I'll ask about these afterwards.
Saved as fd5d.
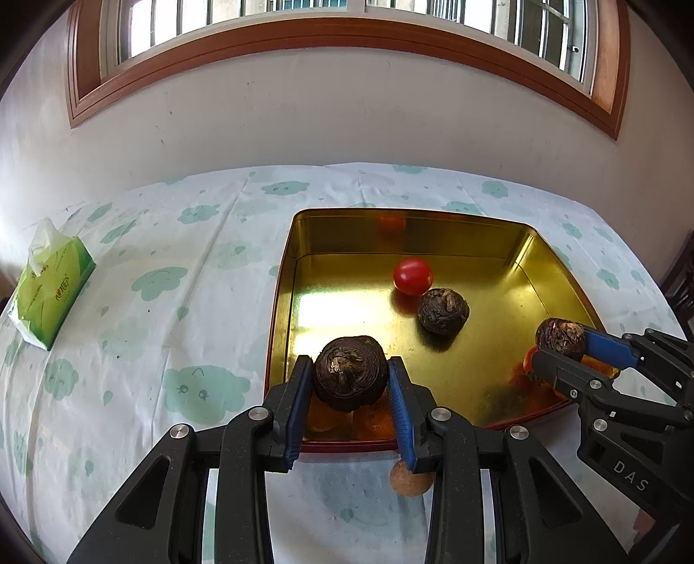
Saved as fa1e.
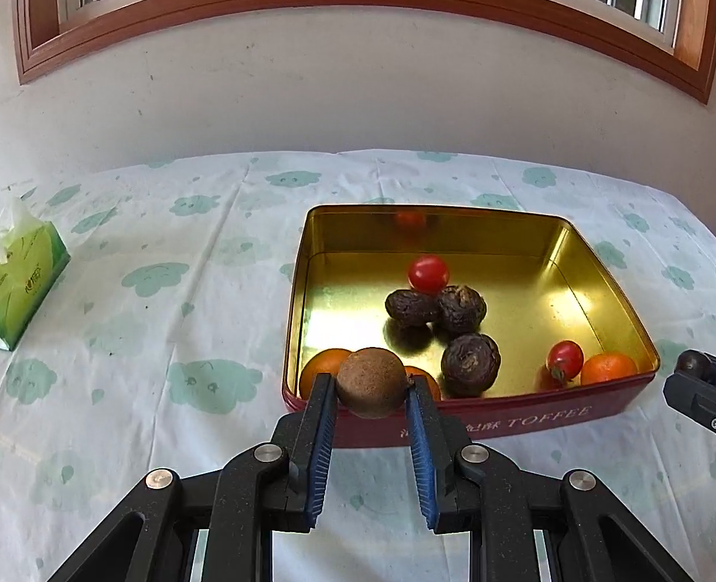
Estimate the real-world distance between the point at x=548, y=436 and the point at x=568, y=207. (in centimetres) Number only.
33.6
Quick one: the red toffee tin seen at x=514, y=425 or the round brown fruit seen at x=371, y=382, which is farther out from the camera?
red toffee tin
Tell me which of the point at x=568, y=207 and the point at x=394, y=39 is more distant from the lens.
point at x=394, y=39
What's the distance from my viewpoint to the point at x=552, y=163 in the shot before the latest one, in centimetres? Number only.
48.7
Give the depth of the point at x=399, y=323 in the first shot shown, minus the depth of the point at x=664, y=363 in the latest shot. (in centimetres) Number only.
-3.0
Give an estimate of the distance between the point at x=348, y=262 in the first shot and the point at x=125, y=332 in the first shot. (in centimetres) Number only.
21.8
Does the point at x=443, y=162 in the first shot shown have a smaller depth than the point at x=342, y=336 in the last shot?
no
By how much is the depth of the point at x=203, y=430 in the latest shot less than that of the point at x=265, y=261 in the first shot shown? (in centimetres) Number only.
4.6
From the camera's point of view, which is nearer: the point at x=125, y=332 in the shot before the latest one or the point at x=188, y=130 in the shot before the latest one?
point at x=125, y=332 in the shot before the latest one
